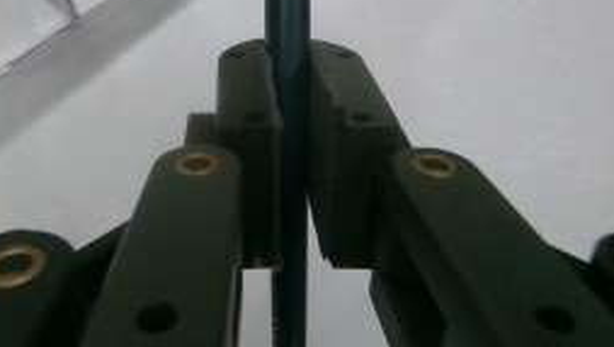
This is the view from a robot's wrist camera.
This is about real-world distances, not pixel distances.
Report the point-to-point distance between pixel (100,103) and pixel (20,27).
Roughly 0.040 meters
Report the point-to-point distance between pixel (161,76) and pixel (285,285).
Roughly 0.116 meters
Report the point-to-point distance between pixel (433,256) and pixel (549,222).
Roughly 0.145 meters
